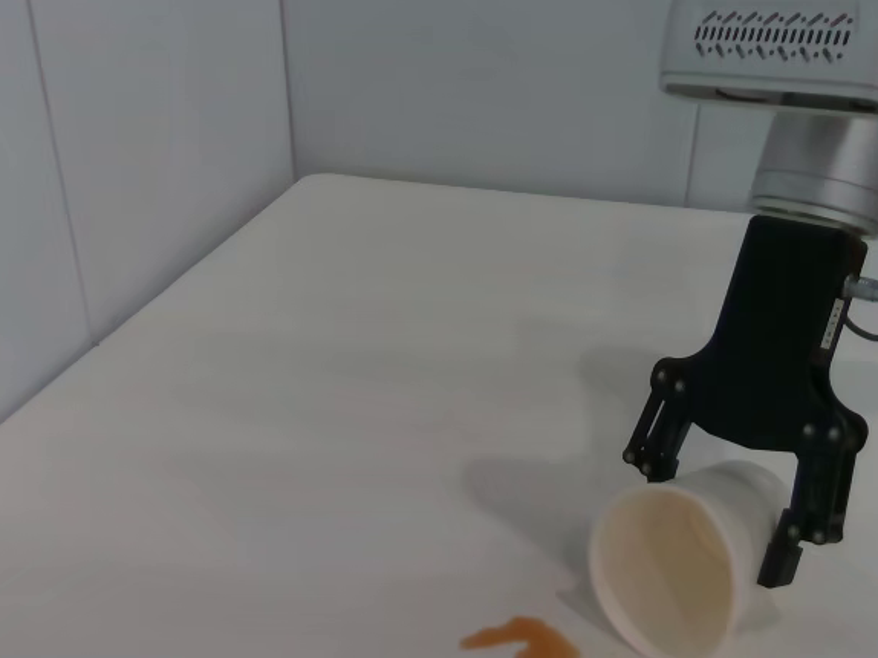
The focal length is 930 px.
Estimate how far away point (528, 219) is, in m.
0.85
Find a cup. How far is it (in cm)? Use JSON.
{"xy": [670, 574], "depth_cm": 41.3}
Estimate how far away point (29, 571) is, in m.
0.44
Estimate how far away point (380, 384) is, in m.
0.59
